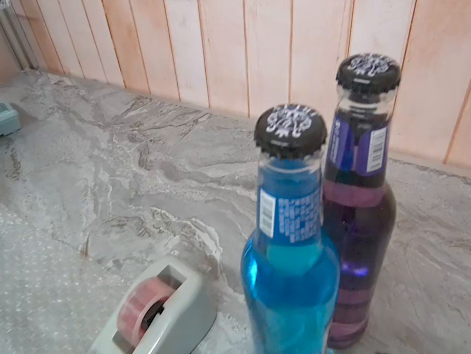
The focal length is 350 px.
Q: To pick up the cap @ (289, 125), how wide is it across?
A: Approx. 2.7 centimeters
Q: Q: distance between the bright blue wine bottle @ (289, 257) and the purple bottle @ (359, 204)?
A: Approx. 5.7 centimeters
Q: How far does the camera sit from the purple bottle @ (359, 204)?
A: Approx. 19.3 centimeters
